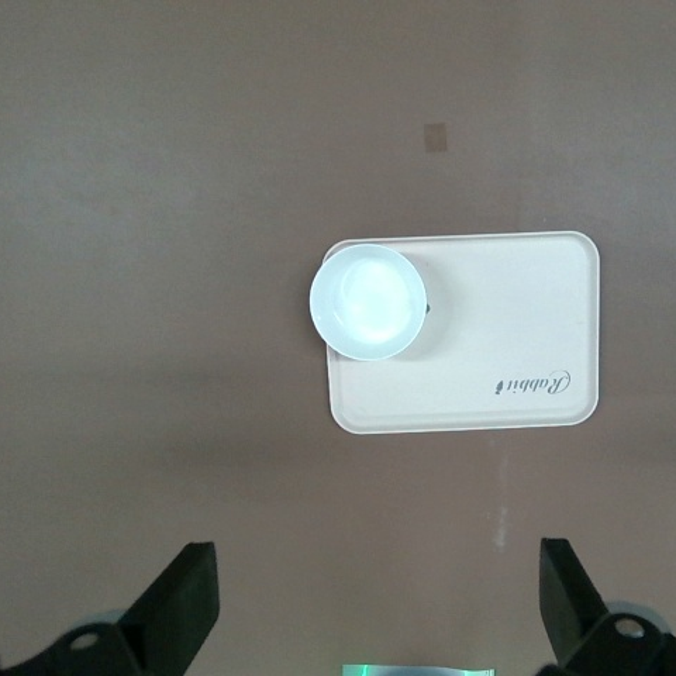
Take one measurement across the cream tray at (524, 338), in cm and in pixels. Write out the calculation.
True size: about 21.9 cm
Edge pixels: (460, 235), (468, 428)
Size in the image = sqrt((468 - 460)^2 + (428 - 235)^2) = 193 px
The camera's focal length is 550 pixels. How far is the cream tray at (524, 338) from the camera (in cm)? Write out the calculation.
Distance from the camera = focal length * true size / size in the image = 550 * 21.9 / 193 = 62.4 cm
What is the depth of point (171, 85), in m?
0.576
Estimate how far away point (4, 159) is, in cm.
58.5
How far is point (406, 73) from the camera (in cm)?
57.6
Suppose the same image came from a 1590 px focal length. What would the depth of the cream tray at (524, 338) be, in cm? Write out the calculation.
Distance from the camera = focal length * true size / size in the image = 1590 * 21.9 / 193 = 180.4 cm
